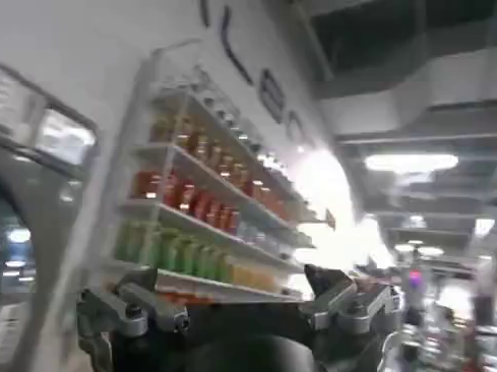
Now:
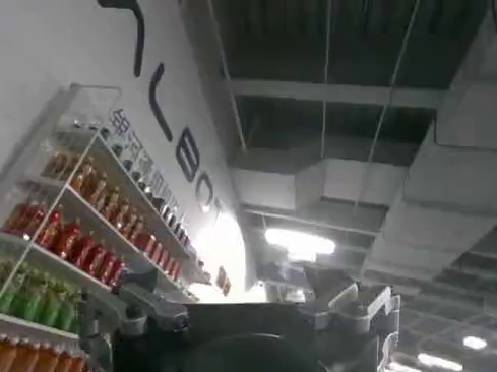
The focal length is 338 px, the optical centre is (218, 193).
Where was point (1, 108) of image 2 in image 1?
[102, 89]
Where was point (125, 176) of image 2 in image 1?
[221, 127]
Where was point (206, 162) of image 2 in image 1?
[292, 100]
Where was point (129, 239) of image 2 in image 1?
[238, 188]
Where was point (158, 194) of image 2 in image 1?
[253, 140]
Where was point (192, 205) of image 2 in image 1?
[286, 147]
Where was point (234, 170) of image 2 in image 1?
[322, 102]
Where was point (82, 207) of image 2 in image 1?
[192, 164]
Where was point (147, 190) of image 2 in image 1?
[244, 137]
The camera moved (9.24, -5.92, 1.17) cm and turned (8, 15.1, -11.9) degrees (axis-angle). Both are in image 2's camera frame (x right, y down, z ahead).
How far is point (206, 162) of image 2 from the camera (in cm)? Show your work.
Same point in image 1: (292, 100)
Lens distortion: small
Corrected for the turn = (292, 100) rotated by (-8, -15.1, 11.9) degrees = (213, 158)
Parallax in x = 213 - 206 = 7 px, too small to triangulate
Estimated depth: about 416.7 cm
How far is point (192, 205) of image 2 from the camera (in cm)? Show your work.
Same point in image 1: (286, 147)
Lens distortion: small
Corrected for the turn = (286, 147) rotated by (-8, -15.1, 11.9) degrees = (199, 200)
Parallax in x = 199 - 192 = 7 px, too small to triangulate
Estimated depth: about 395.3 cm
